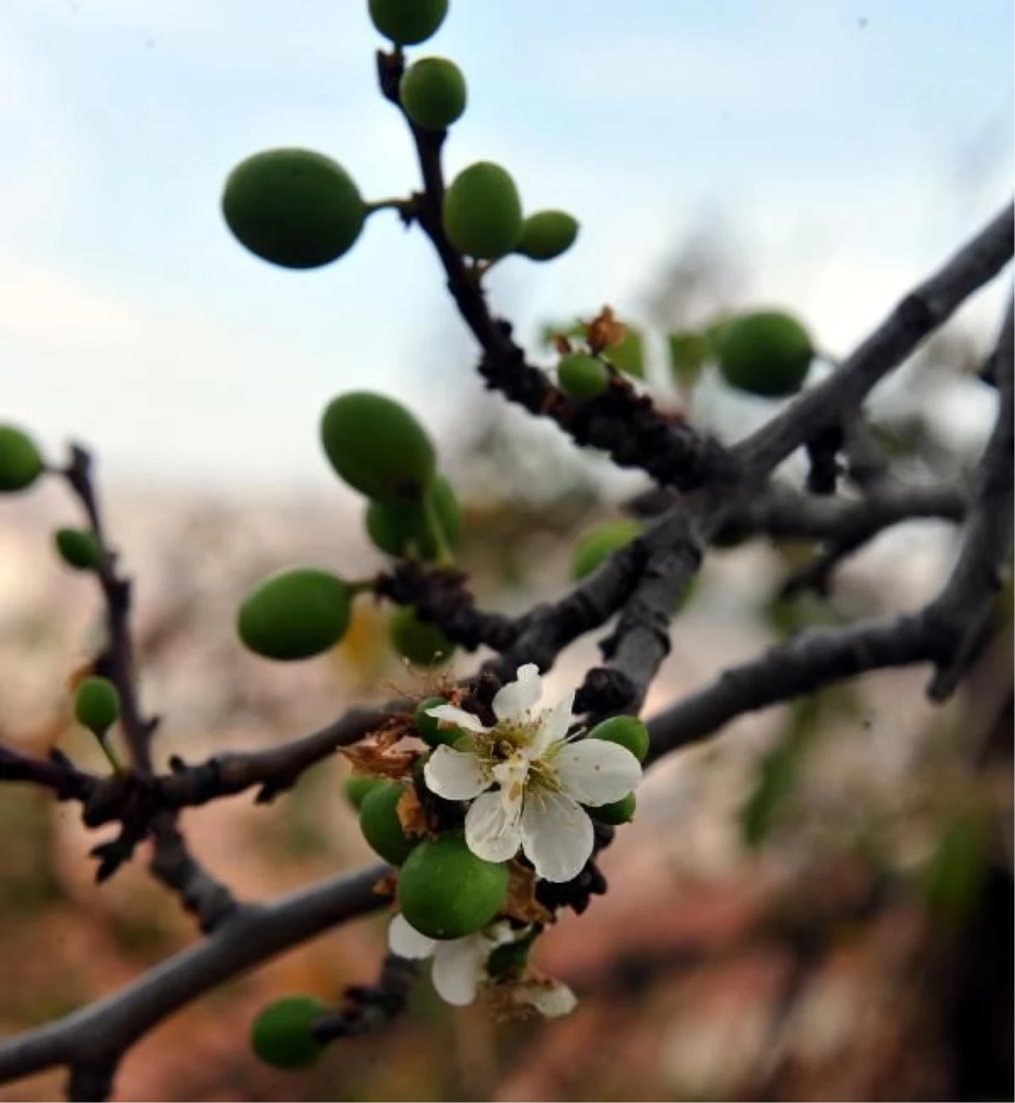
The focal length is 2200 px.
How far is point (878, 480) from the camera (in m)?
0.406
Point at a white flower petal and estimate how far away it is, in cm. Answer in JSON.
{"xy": [555, 835], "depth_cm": 22.9}
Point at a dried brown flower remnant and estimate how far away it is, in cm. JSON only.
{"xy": [381, 760], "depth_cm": 23.5}
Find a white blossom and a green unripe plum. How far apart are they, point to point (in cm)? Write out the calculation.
White blossom: pixel (529, 779), depth ≈ 22.9 cm
Green unripe plum: pixel (293, 207), depth ≈ 28.6 cm
Offset in the image plane ≈ 7.5 cm
Depth offset = 28.6 - 22.9 = 5.7 cm
Straight-line distance = √(offset in the image plane² + depth offset²) = √(7.5² + 5.7²) = 9.4 cm
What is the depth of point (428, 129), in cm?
27.5
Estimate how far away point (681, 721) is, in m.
0.329
